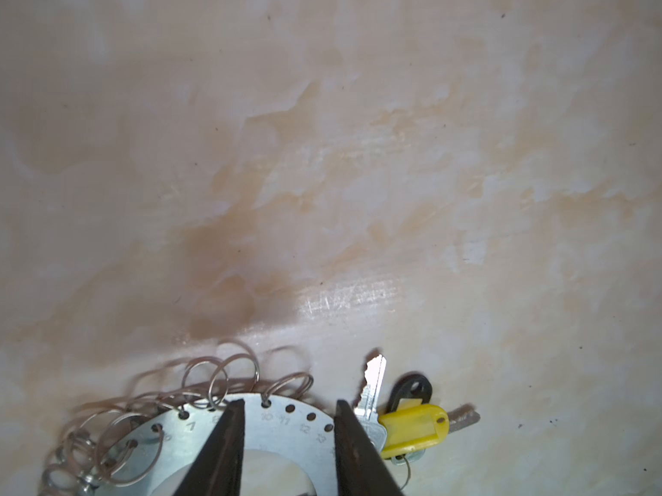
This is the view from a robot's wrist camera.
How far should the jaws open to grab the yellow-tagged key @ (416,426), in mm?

Best guess: 23mm.

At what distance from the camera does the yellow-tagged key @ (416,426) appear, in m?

It's about 0.145m away.

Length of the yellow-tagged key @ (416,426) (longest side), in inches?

Probably 1.3in.

